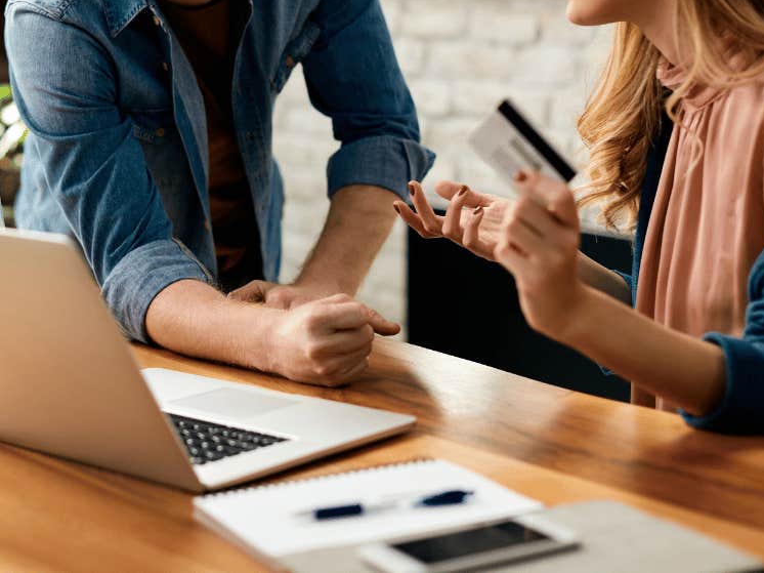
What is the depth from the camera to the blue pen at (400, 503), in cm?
162.7
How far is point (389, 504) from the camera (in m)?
1.636
